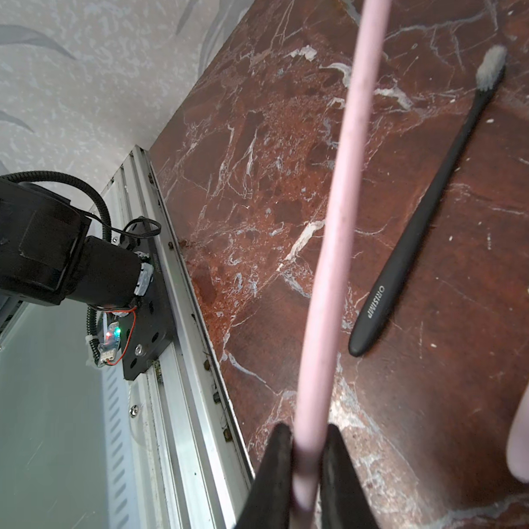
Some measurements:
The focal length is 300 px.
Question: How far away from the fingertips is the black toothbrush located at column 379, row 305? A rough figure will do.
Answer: Distance is 88mm.

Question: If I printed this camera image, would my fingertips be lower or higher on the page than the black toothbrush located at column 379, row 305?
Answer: The fingertips are lower in the camera image.

